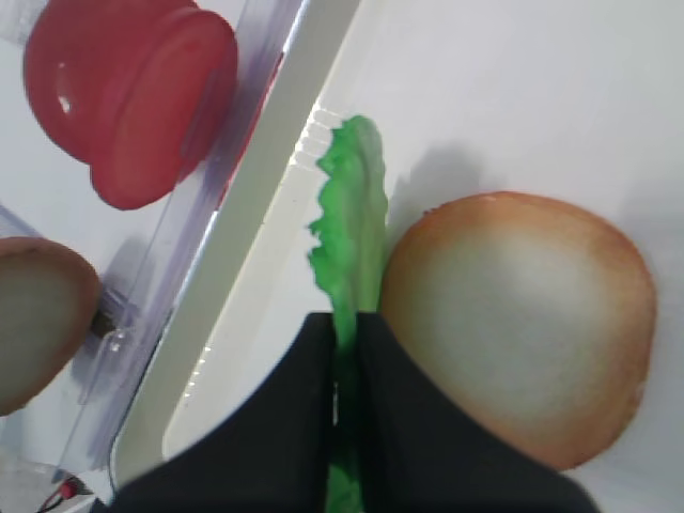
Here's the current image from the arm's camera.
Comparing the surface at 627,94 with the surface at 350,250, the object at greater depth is the surface at 627,94.
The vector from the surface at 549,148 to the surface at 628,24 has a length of 2 in.
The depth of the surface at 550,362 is 7 in.
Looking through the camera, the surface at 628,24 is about 7 in away.
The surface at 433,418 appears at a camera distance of 3 in.
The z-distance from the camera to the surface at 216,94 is 8 in.
